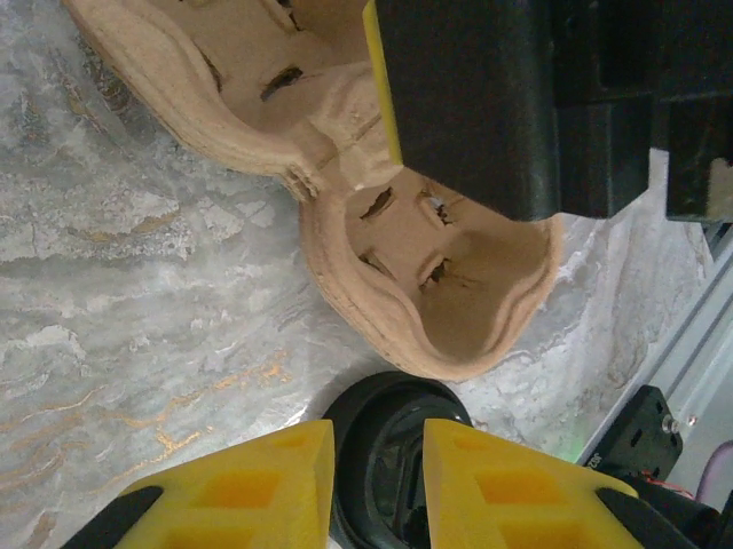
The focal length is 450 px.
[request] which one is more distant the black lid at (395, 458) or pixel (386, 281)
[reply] The black lid at (395, 458)
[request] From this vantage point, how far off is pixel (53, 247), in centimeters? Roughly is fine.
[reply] 16 cm
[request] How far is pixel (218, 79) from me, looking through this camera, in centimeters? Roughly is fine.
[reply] 17 cm
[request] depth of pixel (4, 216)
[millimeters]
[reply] 156 mm
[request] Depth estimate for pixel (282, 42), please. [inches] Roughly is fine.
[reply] 7 in
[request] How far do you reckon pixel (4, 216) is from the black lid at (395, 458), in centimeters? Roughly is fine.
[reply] 18 cm
